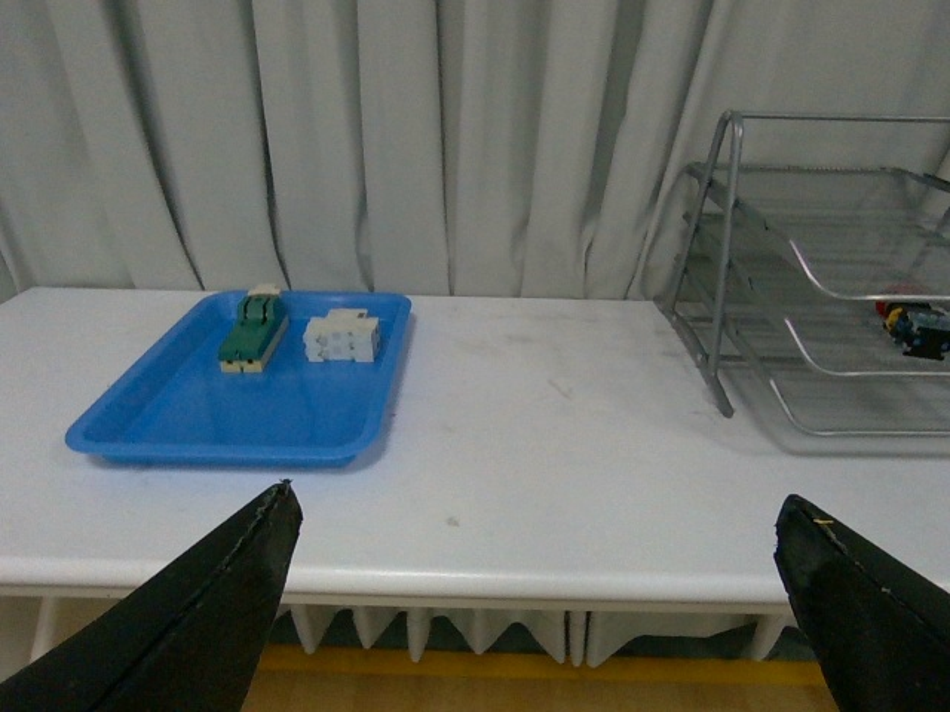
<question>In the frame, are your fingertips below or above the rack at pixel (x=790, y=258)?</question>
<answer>below</answer>
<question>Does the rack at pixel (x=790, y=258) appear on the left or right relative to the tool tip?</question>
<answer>right</answer>
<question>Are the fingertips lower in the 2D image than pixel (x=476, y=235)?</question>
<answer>yes</answer>
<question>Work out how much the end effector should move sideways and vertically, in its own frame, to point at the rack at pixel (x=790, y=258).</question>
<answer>right: 9.5 inches, down: 3.6 inches</answer>
